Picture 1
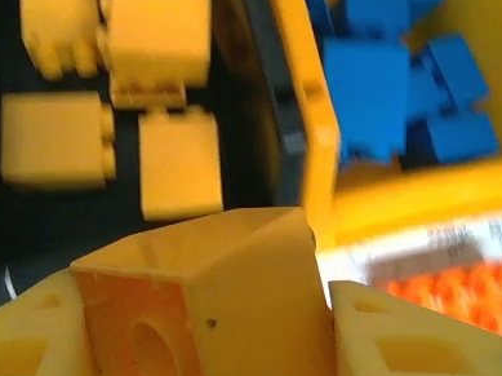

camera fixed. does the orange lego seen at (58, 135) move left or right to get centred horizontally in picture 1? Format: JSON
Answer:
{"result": "right"}
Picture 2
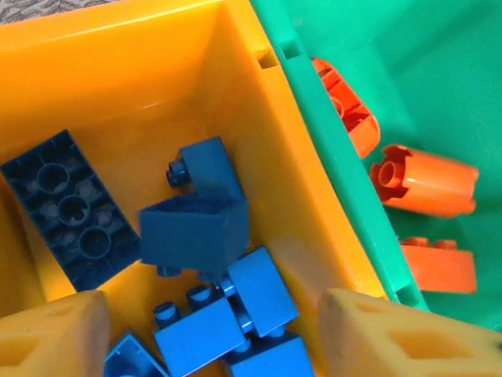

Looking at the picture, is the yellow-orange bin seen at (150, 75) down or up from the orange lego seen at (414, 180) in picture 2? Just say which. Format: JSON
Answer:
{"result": "up"}
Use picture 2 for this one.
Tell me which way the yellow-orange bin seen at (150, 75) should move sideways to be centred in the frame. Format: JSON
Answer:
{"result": "right"}
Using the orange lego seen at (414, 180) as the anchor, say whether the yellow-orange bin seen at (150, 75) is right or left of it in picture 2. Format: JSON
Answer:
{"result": "left"}
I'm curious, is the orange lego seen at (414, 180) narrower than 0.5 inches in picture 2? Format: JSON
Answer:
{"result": false}
